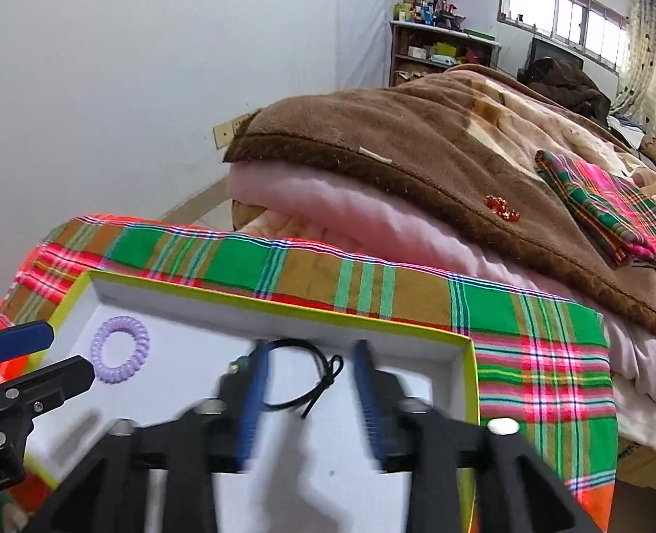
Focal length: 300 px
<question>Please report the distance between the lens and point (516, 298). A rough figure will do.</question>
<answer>Roughly 0.21 metres.</answer>
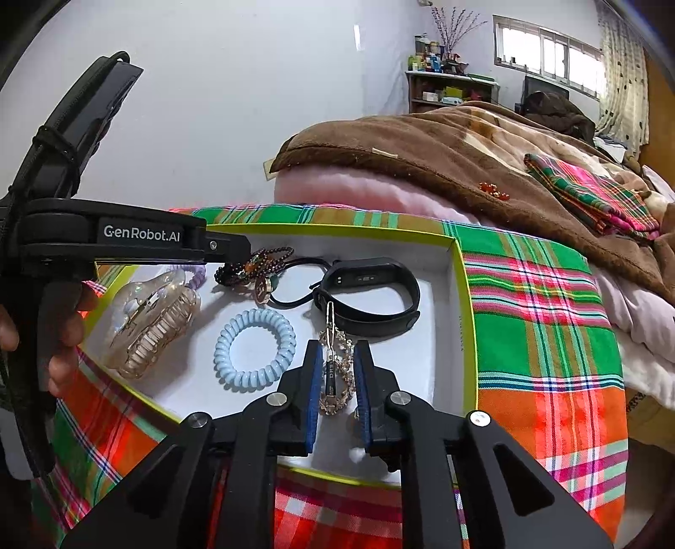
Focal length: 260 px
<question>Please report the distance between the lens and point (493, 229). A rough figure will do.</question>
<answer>Roughly 0.22 metres.</answer>
